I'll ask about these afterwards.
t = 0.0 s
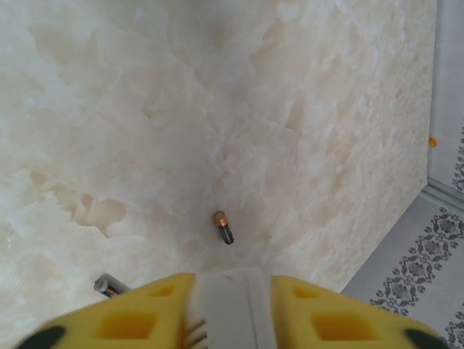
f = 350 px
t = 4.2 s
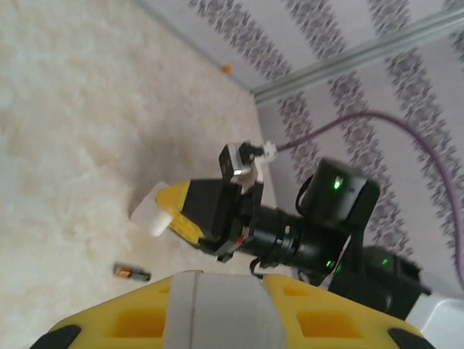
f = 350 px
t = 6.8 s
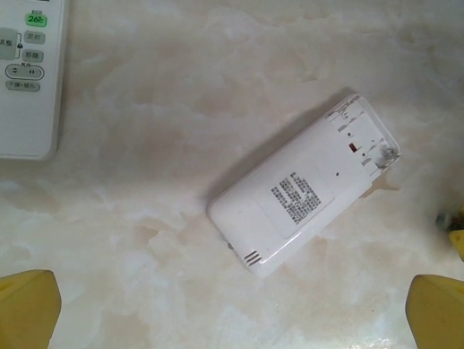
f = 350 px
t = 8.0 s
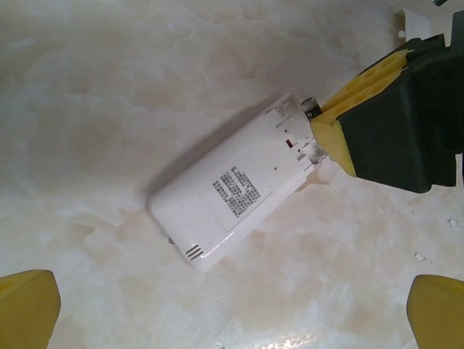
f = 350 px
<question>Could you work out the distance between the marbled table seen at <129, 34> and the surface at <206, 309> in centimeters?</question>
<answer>approximately 17.5 cm</answer>
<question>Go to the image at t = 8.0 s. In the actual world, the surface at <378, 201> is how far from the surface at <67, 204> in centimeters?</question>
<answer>approximately 22.1 cm</answer>
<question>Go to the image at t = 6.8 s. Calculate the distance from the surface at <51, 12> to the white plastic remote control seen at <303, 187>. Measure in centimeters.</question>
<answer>approximately 17.4 cm</answer>
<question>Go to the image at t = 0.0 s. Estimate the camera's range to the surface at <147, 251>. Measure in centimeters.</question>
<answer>approximately 29.3 cm</answer>
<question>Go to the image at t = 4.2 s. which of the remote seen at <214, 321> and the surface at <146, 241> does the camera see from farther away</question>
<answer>the surface at <146, 241></answer>
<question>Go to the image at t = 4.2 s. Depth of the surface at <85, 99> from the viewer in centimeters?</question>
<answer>approximately 36.5 cm</answer>
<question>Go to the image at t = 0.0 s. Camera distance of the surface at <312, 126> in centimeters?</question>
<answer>approximately 36.6 cm</answer>
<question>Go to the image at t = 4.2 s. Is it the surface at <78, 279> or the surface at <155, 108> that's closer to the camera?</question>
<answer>the surface at <78, 279></answer>
